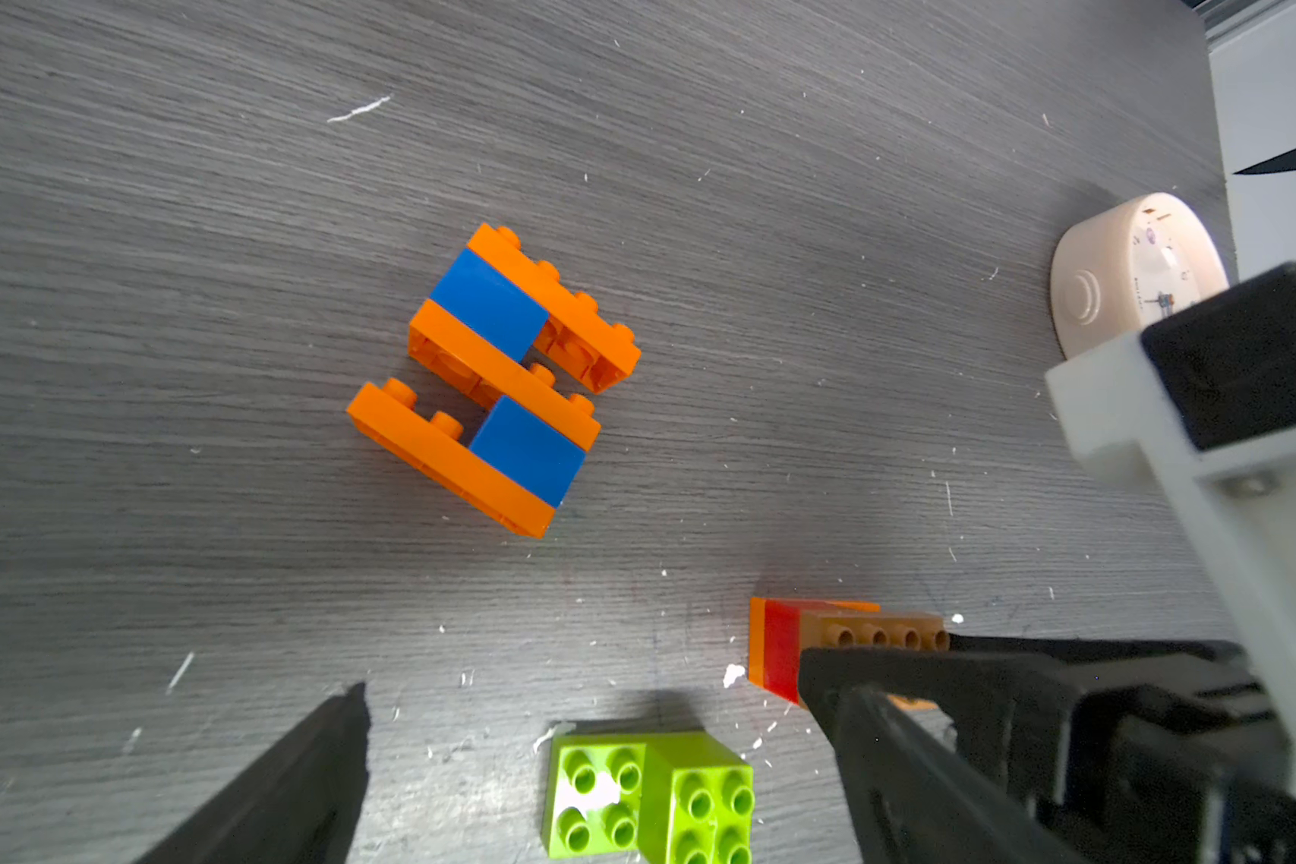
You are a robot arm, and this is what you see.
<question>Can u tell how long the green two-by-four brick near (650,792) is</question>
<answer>2.7 inches</answer>
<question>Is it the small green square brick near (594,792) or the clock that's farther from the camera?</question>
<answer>The clock</answer>
